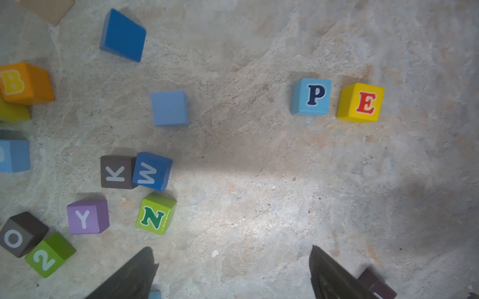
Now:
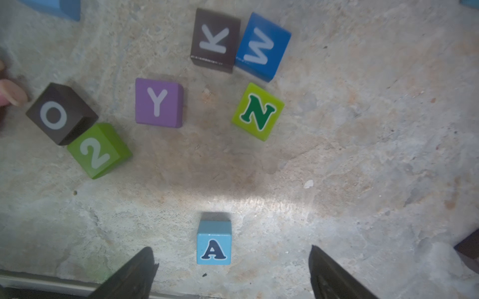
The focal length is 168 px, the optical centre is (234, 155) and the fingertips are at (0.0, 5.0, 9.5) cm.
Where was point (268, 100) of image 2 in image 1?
[158, 208]
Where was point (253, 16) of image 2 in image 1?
[139, 155]
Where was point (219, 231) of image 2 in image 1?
out of view
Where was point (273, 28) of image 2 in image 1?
[155, 159]
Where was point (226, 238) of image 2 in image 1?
out of view
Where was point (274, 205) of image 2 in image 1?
[191, 273]
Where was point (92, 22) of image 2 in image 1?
[38, 168]
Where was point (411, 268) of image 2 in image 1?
out of view
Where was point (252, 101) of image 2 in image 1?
[146, 211]
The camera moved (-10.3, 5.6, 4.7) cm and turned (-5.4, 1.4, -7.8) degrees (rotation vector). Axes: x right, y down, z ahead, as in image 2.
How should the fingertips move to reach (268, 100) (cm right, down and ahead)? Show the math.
Same point in image 1: (158, 208)
Lens distortion: small
With the camera's turn undone = (158, 208) rotated by (5.4, -1.4, 7.8) degrees = (149, 181)
Disparity in x = 149 - 268 = -119 px
Pixels from centre = 149 - 234 = -85 px
Depth = (focal length * move right - pixels from centre * move ahead) / disparity = (168 * (-10.3) - (-85) * 4.7) / (-119) = (-1730.4 - (-399.5)) / (-119) = -1330.9 / (-119) = 11.2 cm
Right of the camera ≈ 2.3 cm
Down from the camera ≈ -3.5 cm
From the fingertips = (right, down, depth) - fingertips = (2.3, -3.5, 11.2) - (0.0, 5.0, 9.5) = (2.3, -8.5, 1.7) cm
Would closing now pinch that exact spot? no
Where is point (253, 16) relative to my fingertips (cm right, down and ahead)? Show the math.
Same point in image 1: (139, 155)
Lens distortion: small
With the camera's turn undone = (139, 155) rotated by (5.4, -1.4, 7.8) degrees = (135, 126)
Disparity in x = 135 - 253 = -118 px
Pixels from centre = 135 - 234 = -99 px
Depth = (focal length * move right - pixels from centre * move ahead) / disparity = (168 * (-10.3) - (-99) * 4.7) / (-118) = (-1730.4 - (-465.3)) / (-118) = -1265.1 / (-118) = 10.7 cm
Right of the camera ≈ 1.3 cm
Down from the camera ≈ -8.3 cm
From the fingertips = (right, down, depth) - fingertips = (1.3, -8.3, 10.7) - (0.0, 5.0, 9.5) = (1.3, -13.3, 1.2) cm
Would closing now pinch that exact spot? no
